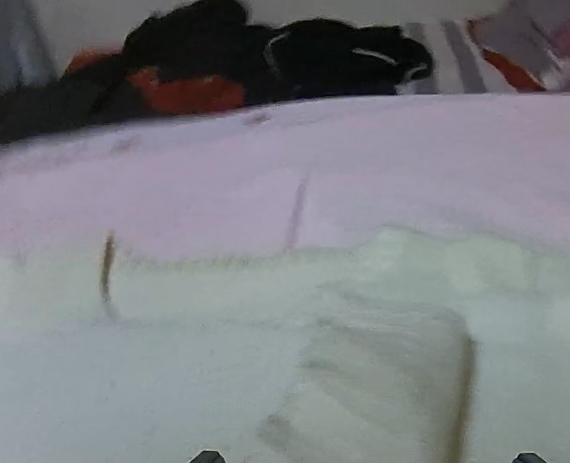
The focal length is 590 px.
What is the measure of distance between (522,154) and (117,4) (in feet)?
5.826

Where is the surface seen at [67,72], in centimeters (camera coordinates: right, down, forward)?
(-58.2, -43.4, 146.6)

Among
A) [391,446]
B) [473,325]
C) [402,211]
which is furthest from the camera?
[402,211]

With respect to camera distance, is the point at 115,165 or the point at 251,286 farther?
the point at 115,165

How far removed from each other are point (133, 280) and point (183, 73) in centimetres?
101.9

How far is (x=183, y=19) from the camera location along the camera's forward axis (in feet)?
4.541

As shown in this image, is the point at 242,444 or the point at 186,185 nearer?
the point at 242,444

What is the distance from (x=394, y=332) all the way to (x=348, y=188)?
0.120 metres

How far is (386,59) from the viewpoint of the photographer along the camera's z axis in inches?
46.27

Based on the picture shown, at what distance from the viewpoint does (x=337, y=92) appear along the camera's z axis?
1116 mm

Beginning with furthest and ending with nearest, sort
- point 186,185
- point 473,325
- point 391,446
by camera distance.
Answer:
point 186,185, point 473,325, point 391,446

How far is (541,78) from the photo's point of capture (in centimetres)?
114.0

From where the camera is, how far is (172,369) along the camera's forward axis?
9.25 inches

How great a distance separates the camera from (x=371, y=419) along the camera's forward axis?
0.196 meters

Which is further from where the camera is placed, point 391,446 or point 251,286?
point 251,286

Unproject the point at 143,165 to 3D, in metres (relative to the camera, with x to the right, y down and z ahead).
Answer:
(-0.100, -0.048, 0.409)

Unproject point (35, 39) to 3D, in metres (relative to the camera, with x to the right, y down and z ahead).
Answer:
(-0.864, -0.679, 1.840)

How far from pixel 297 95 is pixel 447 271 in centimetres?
90.5

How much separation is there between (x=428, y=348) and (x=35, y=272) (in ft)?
0.732

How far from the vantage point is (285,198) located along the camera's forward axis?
1.084 feet

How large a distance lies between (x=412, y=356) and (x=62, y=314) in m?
0.174

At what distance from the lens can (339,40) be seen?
1.133m

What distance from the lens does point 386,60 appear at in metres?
1.175
